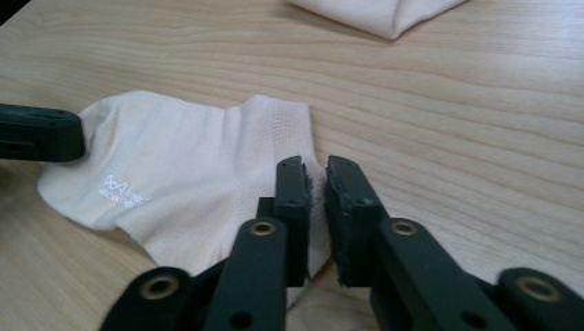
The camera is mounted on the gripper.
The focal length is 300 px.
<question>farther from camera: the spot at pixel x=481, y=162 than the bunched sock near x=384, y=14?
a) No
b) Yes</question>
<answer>a</answer>
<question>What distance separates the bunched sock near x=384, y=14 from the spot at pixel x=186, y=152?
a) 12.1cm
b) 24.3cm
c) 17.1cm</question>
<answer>a</answer>
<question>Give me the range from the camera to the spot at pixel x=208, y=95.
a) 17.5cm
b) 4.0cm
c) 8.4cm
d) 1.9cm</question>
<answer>a</answer>
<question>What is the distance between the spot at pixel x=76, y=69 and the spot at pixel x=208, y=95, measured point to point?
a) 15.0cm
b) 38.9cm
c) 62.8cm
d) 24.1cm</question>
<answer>a</answer>
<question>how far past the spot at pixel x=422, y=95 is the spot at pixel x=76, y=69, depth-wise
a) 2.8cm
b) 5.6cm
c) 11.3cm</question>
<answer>c</answer>
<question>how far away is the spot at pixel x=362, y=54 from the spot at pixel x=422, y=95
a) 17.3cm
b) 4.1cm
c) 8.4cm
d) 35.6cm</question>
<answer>b</answer>
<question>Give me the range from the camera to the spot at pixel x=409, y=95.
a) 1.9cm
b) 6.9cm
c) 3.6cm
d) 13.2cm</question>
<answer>d</answer>
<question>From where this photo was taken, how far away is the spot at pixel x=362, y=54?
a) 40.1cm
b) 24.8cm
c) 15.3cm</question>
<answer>c</answer>
